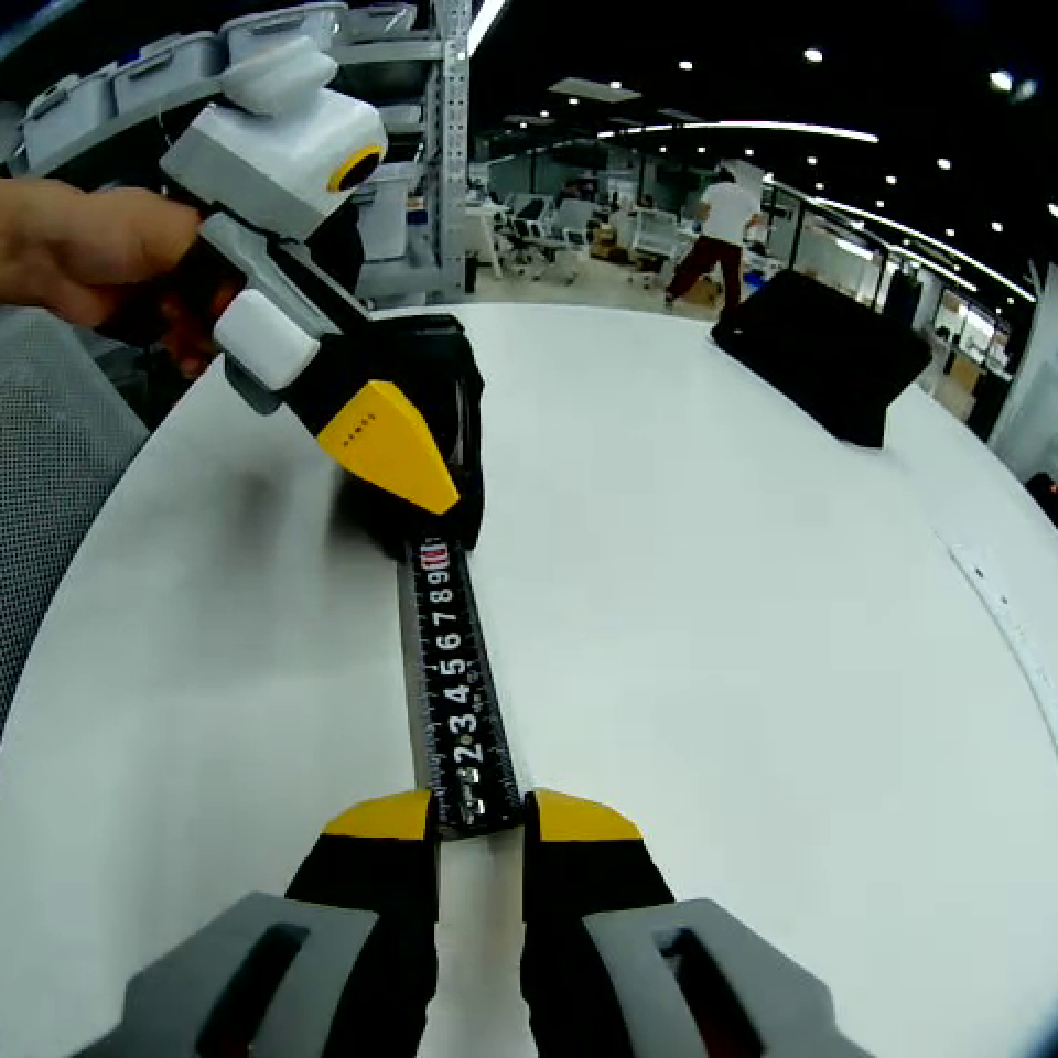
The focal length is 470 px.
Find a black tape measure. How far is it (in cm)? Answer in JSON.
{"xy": [457, 717], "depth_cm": 12.8}
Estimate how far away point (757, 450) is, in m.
0.28
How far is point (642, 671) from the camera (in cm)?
16.2
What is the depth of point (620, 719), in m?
0.15
